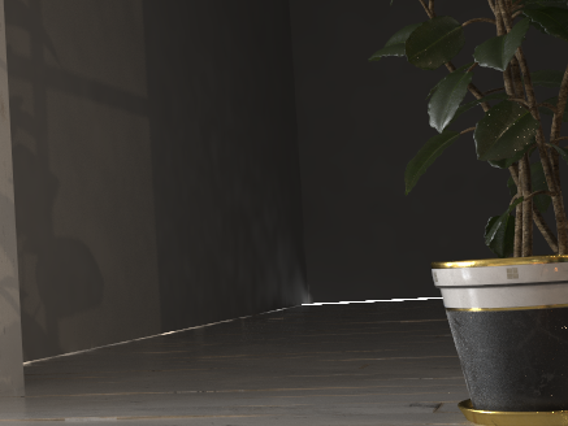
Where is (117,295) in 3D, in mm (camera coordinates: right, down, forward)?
(-751, 373, 5151)

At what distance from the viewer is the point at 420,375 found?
117 inches

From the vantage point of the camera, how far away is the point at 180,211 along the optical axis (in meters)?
6.07

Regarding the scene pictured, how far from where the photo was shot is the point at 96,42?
16.8 ft

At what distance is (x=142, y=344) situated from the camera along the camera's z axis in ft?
16.1

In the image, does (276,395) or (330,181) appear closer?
(276,395)

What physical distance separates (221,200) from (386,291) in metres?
2.29

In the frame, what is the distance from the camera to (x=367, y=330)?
5027 millimetres

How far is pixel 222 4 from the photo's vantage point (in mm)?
7146

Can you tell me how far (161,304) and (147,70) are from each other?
46.2 inches

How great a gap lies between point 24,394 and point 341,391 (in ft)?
2.97

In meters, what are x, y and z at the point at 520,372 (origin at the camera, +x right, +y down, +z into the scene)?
(0.41, 0.28, 2.02)

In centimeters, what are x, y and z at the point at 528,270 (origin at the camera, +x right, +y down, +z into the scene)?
(41, 10, 198)

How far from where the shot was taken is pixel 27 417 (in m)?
2.51

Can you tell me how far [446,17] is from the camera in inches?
86.2

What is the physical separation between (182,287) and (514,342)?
4.11 meters

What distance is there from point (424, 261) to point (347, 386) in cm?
587

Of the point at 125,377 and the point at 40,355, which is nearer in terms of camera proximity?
the point at 125,377

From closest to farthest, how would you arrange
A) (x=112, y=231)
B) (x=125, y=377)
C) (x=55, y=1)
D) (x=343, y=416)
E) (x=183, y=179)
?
(x=343, y=416)
(x=125, y=377)
(x=55, y=1)
(x=112, y=231)
(x=183, y=179)

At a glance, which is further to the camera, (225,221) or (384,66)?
(384,66)

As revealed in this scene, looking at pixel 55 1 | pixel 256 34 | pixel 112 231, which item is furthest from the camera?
pixel 256 34

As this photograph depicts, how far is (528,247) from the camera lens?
6.93 feet

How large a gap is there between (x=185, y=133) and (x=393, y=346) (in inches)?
100.0
